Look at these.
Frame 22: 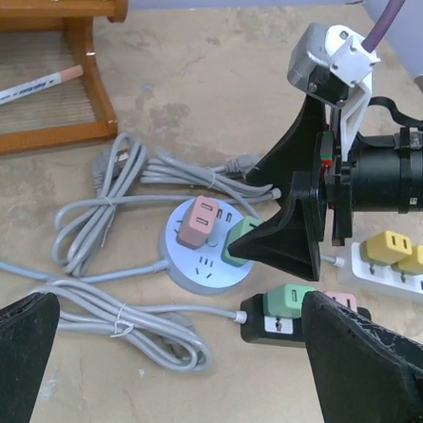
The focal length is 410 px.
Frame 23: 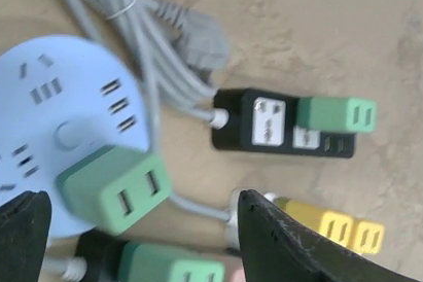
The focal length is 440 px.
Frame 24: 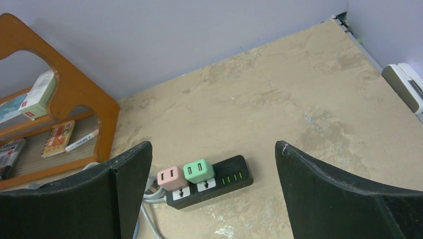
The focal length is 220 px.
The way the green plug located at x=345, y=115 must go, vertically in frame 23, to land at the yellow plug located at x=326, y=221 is down.
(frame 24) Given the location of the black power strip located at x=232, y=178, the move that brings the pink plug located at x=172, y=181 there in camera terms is 101 millimeters right, 2 millimeters up and 10 millimeters forward.
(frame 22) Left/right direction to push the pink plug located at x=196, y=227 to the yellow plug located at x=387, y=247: right.
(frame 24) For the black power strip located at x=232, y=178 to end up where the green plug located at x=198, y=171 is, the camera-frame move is 56 millimeters left, 18 millimeters up and 24 millimeters back.
